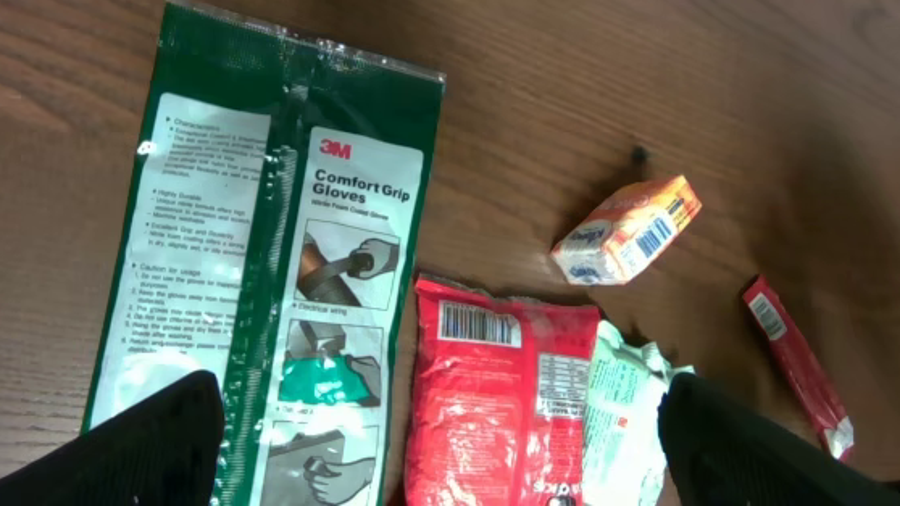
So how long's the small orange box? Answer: 8.6 centimetres
